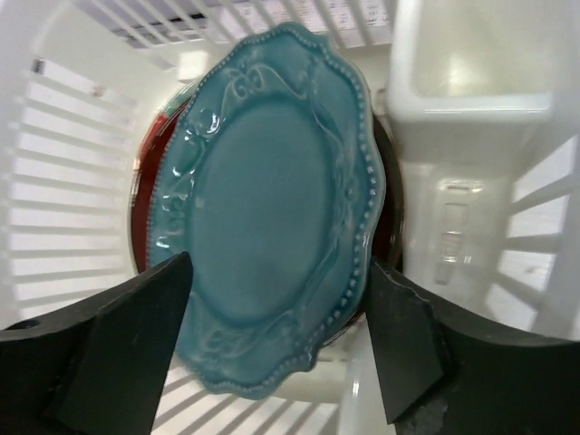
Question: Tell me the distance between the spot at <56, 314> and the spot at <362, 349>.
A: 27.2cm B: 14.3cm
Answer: B

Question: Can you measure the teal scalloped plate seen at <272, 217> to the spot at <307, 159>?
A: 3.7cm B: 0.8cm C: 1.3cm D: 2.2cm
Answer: A

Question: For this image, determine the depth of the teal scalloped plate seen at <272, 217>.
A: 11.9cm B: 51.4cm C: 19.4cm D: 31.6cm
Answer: C

